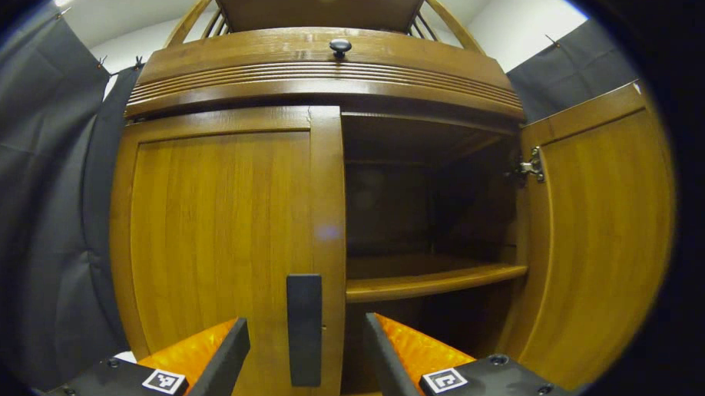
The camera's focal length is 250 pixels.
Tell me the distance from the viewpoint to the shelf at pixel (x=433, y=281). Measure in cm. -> Roughly 24.9 cm
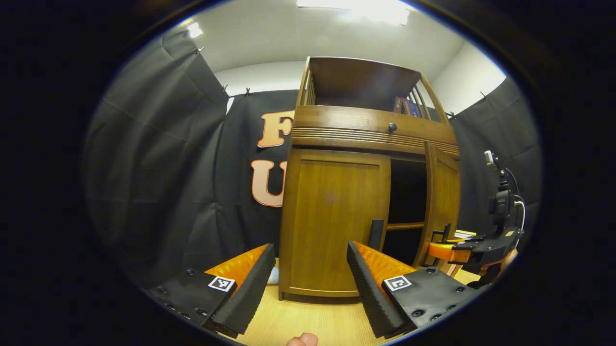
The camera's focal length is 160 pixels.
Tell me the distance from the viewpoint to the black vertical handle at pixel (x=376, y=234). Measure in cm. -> Roughly 32.1 cm
